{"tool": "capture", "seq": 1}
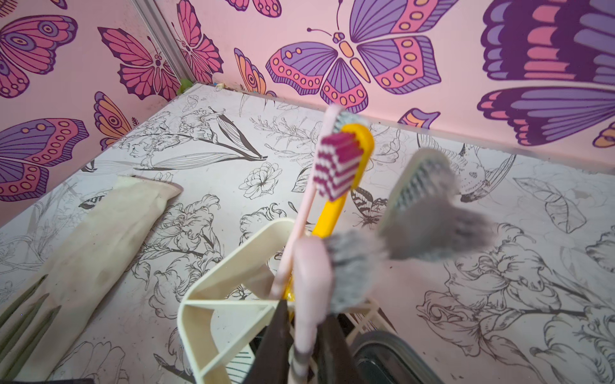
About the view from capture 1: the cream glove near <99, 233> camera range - 29.5 cm.
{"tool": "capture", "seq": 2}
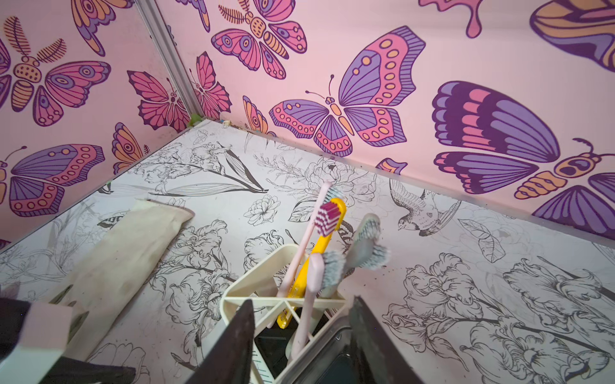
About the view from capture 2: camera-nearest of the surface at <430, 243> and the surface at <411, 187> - The surface at <430, 243>.
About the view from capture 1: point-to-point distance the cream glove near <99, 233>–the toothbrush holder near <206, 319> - 28.5 cm.
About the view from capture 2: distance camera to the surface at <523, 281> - 26.0 cm.
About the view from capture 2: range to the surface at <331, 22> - 33.0 cm.
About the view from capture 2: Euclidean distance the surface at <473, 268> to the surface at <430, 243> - 5.4 cm.
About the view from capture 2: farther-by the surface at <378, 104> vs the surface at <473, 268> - 9.1 cm.
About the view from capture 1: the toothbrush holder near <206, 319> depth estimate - 11.8 cm.
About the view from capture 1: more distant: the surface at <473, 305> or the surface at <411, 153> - The surface at <411, 153>.
